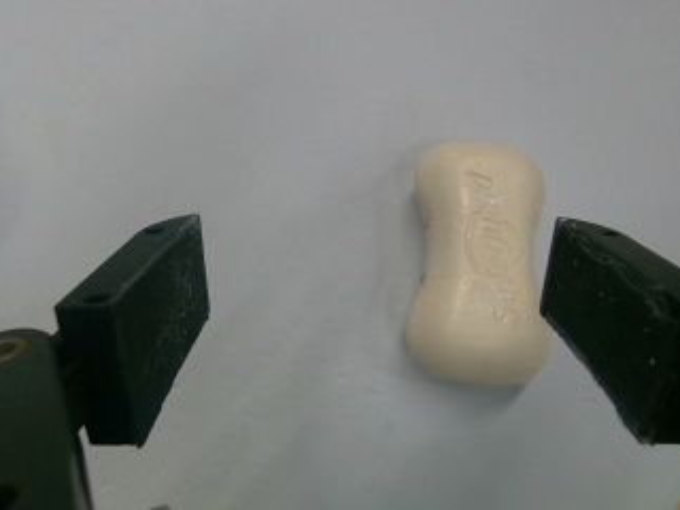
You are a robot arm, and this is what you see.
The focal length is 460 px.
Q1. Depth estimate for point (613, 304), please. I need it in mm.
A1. 82 millimeters

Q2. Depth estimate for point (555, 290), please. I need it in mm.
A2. 100 millimeters

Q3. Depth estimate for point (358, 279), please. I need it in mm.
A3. 190 millimeters

